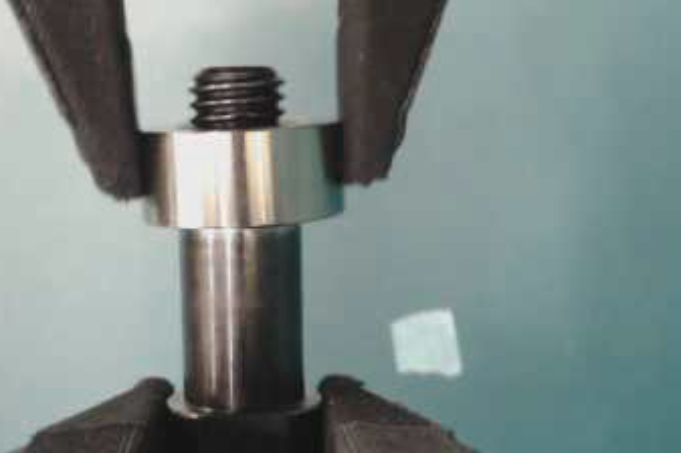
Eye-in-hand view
the pale blue tape scrap broader than 3 centimeters Answer: No.
Camera-to-pale blue tape scrap range? (in cm) Just the number. Answer: 23.6
Report the depth value at the shaft. (in cm) Just the number. Answer: 15.1
